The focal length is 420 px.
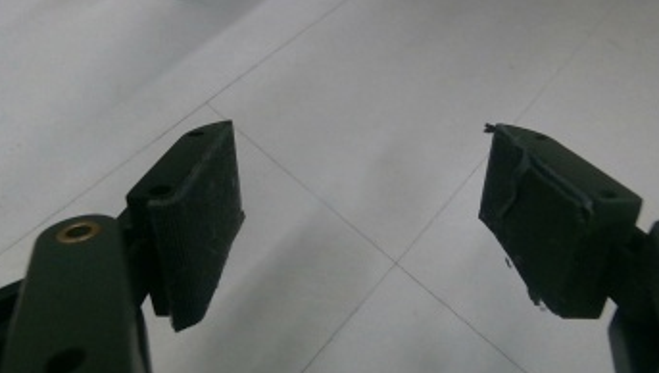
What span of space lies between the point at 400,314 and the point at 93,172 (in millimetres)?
113

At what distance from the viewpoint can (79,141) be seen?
150 mm

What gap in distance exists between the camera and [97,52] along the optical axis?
17.0 cm

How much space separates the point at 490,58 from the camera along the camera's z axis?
0.174 m

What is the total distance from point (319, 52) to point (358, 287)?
98 mm

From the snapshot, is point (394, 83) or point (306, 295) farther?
point (394, 83)

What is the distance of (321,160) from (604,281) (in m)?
0.094

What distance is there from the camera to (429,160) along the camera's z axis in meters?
0.150

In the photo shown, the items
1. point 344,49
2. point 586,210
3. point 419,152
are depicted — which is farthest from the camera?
point 344,49

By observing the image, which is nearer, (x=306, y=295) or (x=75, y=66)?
(x=306, y=295)

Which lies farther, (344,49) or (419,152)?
(344,49)

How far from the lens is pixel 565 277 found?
0.078 metres

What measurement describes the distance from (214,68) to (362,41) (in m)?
0.062

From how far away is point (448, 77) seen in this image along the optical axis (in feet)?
0.554

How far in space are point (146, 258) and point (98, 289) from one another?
0.015 metres

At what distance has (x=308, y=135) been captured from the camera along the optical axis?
15.4 cm

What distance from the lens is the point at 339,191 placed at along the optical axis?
0.471ft

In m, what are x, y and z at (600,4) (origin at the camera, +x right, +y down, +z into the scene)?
(0.127, -0.085, 0.193)

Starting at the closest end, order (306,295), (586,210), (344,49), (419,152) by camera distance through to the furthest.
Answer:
1. (586,210)
2. (306,295)
3. (419,152)
4. (344,49)

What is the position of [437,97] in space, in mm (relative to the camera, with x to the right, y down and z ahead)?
(42, -35, 164)

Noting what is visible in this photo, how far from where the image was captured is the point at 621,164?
15.2cm

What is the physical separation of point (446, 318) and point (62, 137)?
0.478ft

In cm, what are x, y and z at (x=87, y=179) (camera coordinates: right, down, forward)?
(-8.3, -0.2, 14.3)
